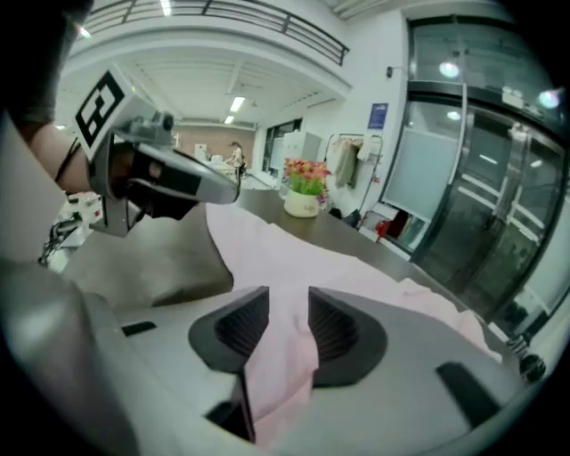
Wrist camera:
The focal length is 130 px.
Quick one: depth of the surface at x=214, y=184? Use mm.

115

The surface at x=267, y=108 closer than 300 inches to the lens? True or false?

True.

